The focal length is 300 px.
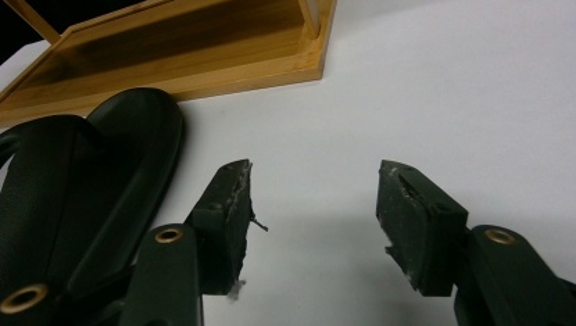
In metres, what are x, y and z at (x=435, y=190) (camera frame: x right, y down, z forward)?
(0.037, 0.007, 0.075)

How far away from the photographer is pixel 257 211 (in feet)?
0.52

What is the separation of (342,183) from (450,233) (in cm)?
8.3

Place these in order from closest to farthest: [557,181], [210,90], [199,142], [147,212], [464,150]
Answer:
[557,181] < [464,150] < [147,212] < [199,142] < [210,90]

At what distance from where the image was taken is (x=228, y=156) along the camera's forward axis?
0.620 ft

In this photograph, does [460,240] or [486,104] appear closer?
[460,240]

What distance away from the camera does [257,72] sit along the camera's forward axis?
21.7cm

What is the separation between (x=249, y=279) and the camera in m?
0.14

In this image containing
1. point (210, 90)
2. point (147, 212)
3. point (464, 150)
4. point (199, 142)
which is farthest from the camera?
point (210, 90)

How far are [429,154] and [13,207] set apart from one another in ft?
0.64

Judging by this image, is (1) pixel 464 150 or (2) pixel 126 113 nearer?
(1) pixel 464 150

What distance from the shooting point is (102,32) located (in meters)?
0.43

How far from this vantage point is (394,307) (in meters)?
0.11

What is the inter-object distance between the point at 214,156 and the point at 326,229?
9.2 centimetres

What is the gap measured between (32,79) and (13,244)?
38.7cm

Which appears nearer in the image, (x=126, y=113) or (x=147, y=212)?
(x=147, y=212)

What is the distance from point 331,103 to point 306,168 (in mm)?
49

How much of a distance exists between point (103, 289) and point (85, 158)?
0.595ft

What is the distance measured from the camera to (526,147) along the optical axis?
0.420 feet

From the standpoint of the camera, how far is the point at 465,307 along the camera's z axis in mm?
64

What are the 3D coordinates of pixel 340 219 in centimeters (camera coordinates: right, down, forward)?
(2.4, 2.6, 13.8)

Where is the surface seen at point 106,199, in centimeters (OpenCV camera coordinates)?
(-10.1, 2.0, 16.7)

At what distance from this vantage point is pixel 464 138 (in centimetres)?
14.1
